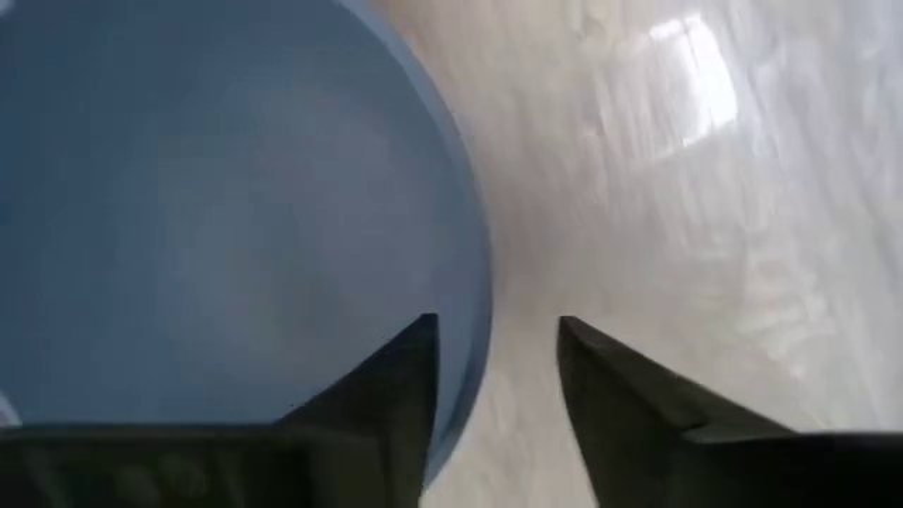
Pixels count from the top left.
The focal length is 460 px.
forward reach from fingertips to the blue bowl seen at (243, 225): 0.06 m
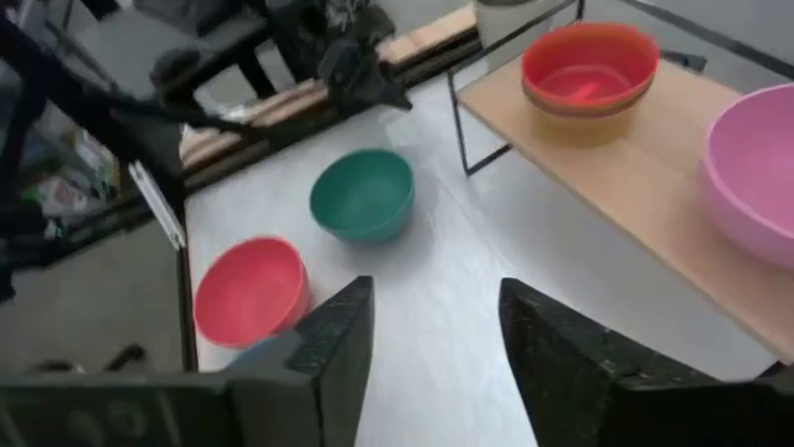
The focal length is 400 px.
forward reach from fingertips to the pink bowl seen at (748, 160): 0.21 m
